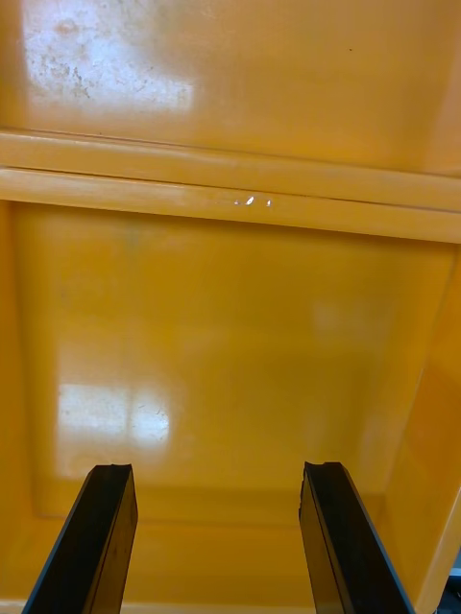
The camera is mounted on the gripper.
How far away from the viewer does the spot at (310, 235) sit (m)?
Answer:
Its depth is about 0.252 m.
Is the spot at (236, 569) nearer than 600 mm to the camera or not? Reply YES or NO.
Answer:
YES.
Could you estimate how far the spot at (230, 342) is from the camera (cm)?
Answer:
Somewhere near 27.4 cm.
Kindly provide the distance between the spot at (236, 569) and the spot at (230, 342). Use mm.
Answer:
About 186 mm apart.
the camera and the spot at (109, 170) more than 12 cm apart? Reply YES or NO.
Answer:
YES.
